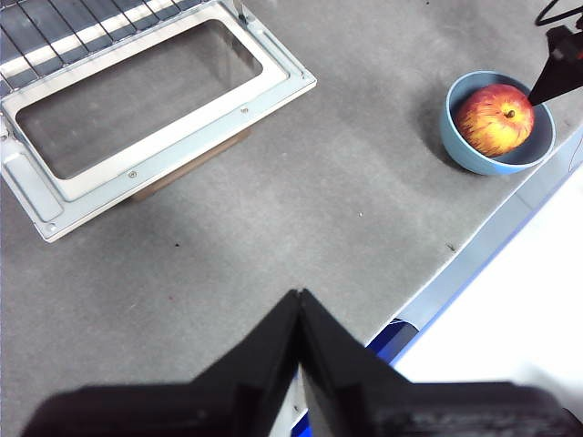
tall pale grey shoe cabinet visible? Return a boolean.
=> false
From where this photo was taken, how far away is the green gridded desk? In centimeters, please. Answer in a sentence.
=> I can't tell, because I don't see any green gridded desk.
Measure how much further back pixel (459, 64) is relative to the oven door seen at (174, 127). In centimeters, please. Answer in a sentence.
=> The additional distance from the camera to pixel (459, 64), beyond the oven door seen at (174, 127), is 13.9 cm.
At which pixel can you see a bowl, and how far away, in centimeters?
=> (469, 153), 42.1 cm
